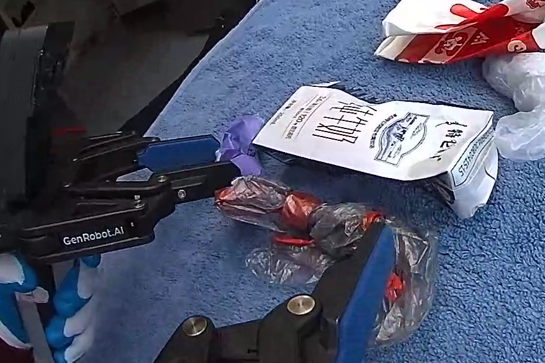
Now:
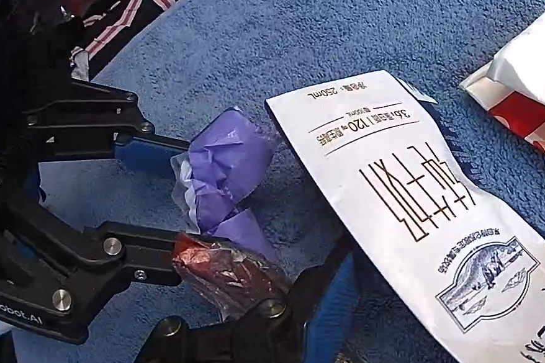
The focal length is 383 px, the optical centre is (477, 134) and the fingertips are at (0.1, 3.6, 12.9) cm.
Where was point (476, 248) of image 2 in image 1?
[386, 128]
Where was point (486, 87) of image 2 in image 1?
[390, 49]
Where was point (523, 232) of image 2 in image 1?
[414, 107]
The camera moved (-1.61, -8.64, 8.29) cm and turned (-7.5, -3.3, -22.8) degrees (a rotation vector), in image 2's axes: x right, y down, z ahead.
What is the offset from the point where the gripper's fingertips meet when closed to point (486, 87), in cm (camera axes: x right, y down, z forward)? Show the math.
In image 1: (390, 49)
Lens distortion: small
Without the rotation = (390, 49) rotated by (7.5, 3.3, 22.8) degrees = (460, -27)
Disparity in y = -27 - 87 = -114 px
Pixels from centre = -27 - 134 = -161 px
Depth = (focal length * move down - pixels from centre * move ahead) / disparity = (383 * (-8.64) - (-161) * 8.29) / (-114) = (-3309.12 - (-1334.69)) / (-114) = -1974.43 / (-114) = 17.3 cm
Right of the camera = (x - centre x) * depth / focal length = (486 - 477) * 17.3 / 383 = 0.4 cm
Down from the camera = (y - centre y) * depth / focal length = (87 - 134) * 17.3 / 383 = -2.1 cm
Offset = (right, down, depth) - fingertips = (0.4, -2.1, 17.3) - (0.1, 3.6, 12.9) = (0.3, -5.7, 4.4) cm
Is that point where the fingertips would close? no
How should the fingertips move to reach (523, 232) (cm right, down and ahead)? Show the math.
In image 1: (414, 107)
Lens distortion: small
Without the rotation = (414, 107) rotated by (7.5, 3.3, 22.8) degrees = (460, 39)
Disparity in y = 39 - 232 = -193 px
Pixels from centre = 39 - 134 = -95 px
Depth = (focal length * move down - pixels from centre * move ahead) / disparity = (383 * (-8.64) - (-95) * 8.29) / (-193) = (-3309.12 - (-787.55)) / (-193) = -2521.57 / (-193) = 13.1 cm
Right of the camera = (x - centre x) * depth / focal length = (523 - 477) * 13.1 / 383 = 1.6 cm
Down from the camera = (y - centre y) * depth / focal length = (232 - 134) * 13.1 / 383 = 3.4 cm
Offset = (right, down, depth) - fingertips = (1.6, 3.4, 13.1) - (0.1, 3.6, 12.9) = (1.5, -0.2, 0.2) cm
Is that point where the fingertips would close? yes
